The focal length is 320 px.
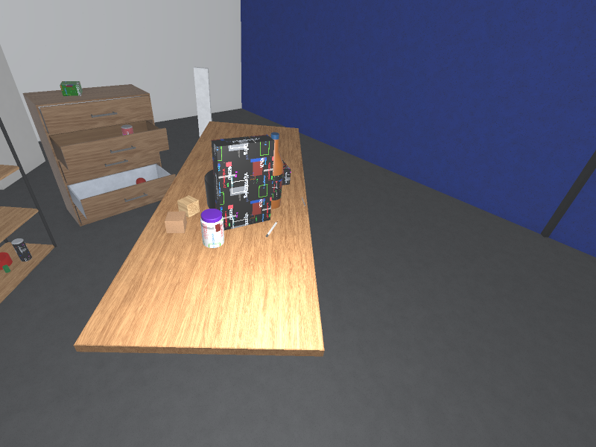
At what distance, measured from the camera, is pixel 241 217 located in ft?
3.791

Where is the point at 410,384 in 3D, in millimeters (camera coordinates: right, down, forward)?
(512, 728, 1442)

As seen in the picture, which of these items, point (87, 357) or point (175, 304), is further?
point (87, 357)

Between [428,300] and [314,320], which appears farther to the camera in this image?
[428,300]

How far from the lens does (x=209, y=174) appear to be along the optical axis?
127.3cm

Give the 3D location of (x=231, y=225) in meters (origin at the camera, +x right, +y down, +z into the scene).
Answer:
(-0.242, 0.007, 1.152)

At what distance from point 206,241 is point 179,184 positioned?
47.1 cm

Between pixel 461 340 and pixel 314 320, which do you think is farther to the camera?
pixel 461 340

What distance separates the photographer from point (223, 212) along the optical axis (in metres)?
1.106

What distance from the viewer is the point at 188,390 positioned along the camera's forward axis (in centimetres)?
132.8

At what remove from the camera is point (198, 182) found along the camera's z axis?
1418mm

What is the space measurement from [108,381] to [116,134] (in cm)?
153.4

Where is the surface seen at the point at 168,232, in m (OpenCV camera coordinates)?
(-0.449, 0.030, 1.104)

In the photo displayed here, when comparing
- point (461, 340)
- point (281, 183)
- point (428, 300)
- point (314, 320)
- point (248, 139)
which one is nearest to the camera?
point (314, 320)

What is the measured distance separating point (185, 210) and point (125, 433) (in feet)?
2.814

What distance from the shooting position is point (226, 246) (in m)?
1.081

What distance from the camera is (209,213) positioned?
3.352 feet

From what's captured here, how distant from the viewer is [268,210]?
47.27 inches

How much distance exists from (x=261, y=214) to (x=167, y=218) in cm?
33.1

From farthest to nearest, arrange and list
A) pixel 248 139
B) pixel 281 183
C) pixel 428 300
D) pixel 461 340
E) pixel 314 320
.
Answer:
pixel 428 300
pixel 461 340
pixel 281 183
pixel 248 139
pixel 314 320

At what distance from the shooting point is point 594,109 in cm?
211.8

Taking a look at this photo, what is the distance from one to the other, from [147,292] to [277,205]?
0.595 metres

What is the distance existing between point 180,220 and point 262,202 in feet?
0.955
